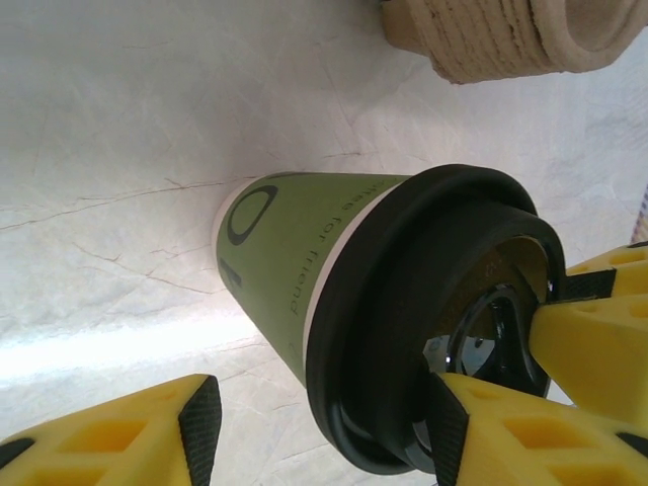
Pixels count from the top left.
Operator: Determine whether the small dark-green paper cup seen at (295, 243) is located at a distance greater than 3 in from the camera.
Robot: yes
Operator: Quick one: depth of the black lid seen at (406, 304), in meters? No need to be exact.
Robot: about 0.08 m
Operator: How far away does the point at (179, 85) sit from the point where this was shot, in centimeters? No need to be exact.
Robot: about 15 cm
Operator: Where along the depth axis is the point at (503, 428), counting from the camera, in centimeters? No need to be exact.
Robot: about 6 cm
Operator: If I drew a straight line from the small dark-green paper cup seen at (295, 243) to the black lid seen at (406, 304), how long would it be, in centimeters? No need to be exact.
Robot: about 4 cm
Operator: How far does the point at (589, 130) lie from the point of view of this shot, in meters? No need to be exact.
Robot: about 0.36 m
